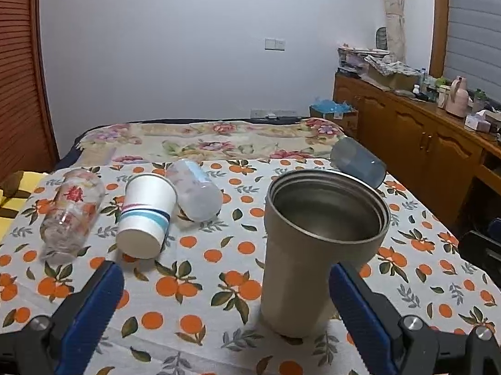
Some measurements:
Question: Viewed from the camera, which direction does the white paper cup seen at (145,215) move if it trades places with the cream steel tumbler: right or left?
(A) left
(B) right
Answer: B

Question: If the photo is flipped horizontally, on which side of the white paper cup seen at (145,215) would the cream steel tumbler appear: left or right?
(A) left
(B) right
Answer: A

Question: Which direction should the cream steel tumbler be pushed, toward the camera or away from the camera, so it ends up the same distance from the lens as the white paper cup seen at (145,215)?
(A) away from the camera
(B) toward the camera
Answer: A

